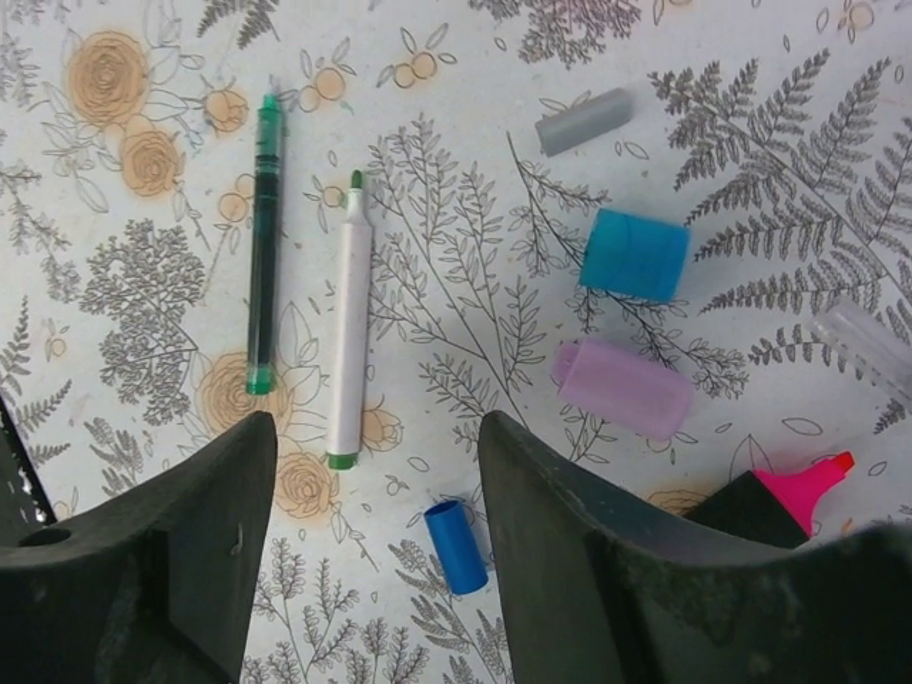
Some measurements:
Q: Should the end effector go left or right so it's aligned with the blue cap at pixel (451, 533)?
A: Right
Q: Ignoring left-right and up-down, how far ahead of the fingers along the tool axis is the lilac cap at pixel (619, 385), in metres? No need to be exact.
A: 0.04 metres
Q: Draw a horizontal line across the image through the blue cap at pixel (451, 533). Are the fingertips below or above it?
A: Above
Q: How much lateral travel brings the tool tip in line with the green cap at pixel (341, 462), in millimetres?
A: 14 millimetres left
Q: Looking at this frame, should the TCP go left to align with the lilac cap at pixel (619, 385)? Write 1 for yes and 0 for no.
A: 0
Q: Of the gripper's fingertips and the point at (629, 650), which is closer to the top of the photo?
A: The gripper's fingertips
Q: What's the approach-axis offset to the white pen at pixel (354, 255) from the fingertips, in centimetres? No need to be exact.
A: 9 centimetres
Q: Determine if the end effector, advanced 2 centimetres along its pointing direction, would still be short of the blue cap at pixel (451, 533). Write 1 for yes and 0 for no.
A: 0
